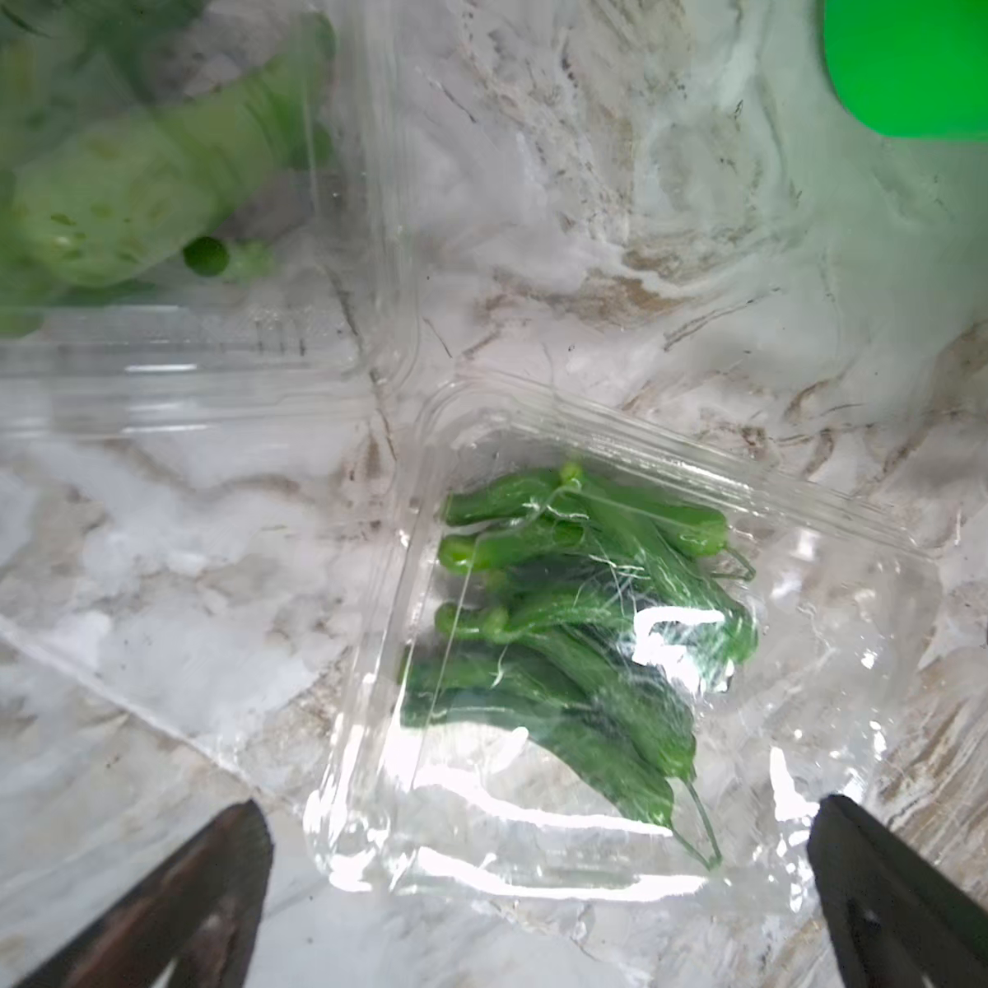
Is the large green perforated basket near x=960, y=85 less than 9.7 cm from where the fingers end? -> no
